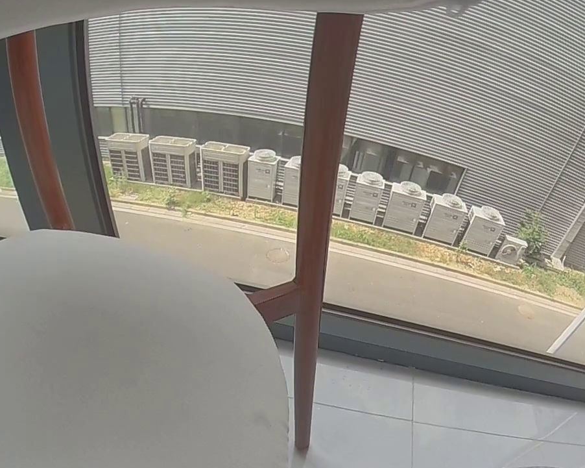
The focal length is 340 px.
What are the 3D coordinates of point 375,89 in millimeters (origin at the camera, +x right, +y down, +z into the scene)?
(116, -226, 512)

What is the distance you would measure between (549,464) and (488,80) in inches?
29.88

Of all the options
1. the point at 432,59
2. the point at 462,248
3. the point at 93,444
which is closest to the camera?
the point at 93,444

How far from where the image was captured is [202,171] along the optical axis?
670 mm

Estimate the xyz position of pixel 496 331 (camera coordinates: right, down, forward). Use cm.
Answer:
(46.9, 20.7, 66.5)

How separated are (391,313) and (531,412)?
16.52 inches

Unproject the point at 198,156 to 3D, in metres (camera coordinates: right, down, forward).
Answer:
(-0.174, -0.147, 0.657)

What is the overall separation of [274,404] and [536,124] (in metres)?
0.549

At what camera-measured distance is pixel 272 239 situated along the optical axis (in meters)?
0.708

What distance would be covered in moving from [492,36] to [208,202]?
1.849 feet

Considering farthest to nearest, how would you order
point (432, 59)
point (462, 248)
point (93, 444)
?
1. point (462, 248)
2. point (432, 59)
3. point (93, 444)

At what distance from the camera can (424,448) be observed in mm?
515

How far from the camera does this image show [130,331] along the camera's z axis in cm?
20.0

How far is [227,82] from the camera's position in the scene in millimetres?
573

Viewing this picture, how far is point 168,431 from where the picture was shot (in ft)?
0.490

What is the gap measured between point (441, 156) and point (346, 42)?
38.8 centimetres

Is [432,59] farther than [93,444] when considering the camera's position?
Yes

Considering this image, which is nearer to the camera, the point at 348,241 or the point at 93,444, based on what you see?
the point at 93,444

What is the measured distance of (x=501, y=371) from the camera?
61.9 cm

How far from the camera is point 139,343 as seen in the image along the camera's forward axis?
19.4cm

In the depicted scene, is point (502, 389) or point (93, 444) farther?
point (502, 389)

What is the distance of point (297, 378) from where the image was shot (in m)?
0.387

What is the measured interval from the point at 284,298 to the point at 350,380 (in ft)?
1.428
